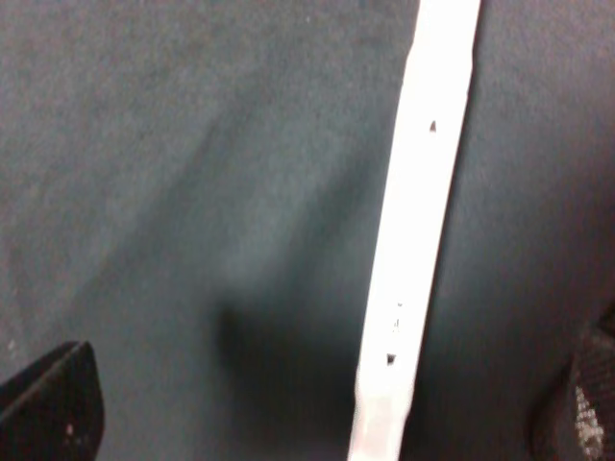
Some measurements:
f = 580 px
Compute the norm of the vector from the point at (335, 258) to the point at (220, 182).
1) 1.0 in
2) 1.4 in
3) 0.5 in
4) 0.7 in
2

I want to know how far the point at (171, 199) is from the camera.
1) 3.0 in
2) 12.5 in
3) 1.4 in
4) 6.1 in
4

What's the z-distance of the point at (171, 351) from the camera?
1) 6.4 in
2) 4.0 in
1

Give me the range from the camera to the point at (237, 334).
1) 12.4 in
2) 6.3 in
2

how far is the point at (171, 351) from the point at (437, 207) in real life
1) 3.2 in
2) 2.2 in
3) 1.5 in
1

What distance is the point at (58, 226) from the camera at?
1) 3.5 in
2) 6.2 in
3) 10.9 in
2

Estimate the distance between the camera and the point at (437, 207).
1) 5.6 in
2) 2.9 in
1

